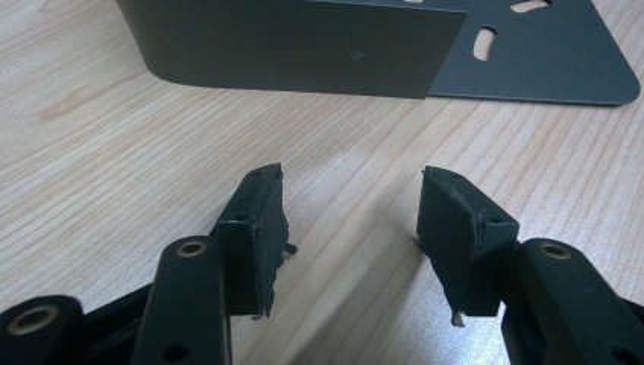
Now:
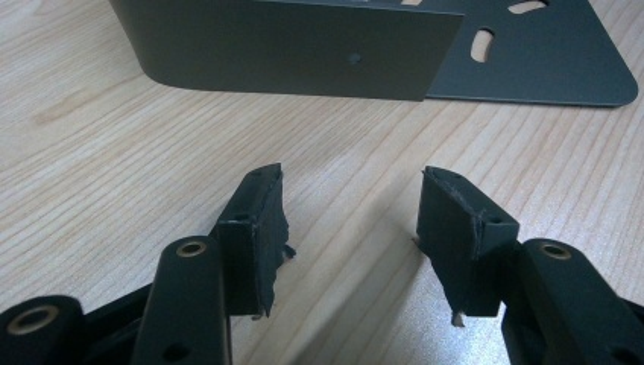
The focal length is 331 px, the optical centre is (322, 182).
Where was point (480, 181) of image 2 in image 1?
[481, 179]
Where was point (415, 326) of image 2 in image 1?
[416, 321]
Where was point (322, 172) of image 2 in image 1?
[325, 169]
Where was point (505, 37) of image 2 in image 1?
[507, 35]
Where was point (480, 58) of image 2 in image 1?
[482, 56]
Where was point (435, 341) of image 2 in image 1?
[436, 336]
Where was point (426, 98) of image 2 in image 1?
[428, 96]
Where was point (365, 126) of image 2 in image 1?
[367, 124]
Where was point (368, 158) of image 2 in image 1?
[370, 155]
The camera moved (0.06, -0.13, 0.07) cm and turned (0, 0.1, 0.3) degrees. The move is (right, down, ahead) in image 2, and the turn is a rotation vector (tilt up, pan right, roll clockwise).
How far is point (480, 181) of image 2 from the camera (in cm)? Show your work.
In image 1: (481, 179)
Lens distortion: small
With the camera's turn undone = (481, 179) rotated by (0, -0.1, -0.3) degrees = (480, 178)
Parallax in y = 178 - 181 = -3 px, too small to triangulate
Depth by eye ≈ 12.2 cm
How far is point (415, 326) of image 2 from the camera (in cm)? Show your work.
In image 1: (416, 321)
Lens distortion: small
With the camera's turn undone = (416, 321) rotated by (0, -0.1, -0.3) degrees = (416, 320)
Parallax in y = 320 - 326 = -6 px, too small to triangulate
Depth by eye ≈ 9.7 cm
